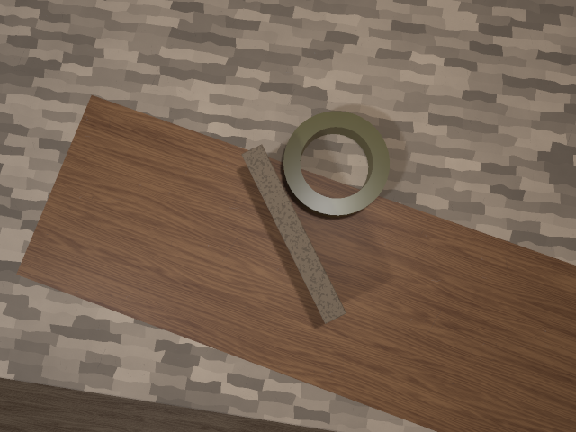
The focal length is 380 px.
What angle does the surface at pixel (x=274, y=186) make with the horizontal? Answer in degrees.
0 deg

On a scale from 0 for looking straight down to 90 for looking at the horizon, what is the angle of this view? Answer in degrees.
5 deg

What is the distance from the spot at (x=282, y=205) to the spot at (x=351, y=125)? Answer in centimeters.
12.0 cm

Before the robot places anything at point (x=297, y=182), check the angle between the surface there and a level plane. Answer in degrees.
0 deg

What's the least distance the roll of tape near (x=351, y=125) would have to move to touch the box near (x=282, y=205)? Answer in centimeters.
0.8 cm

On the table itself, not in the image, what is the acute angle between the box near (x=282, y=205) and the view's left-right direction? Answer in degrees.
64 deg

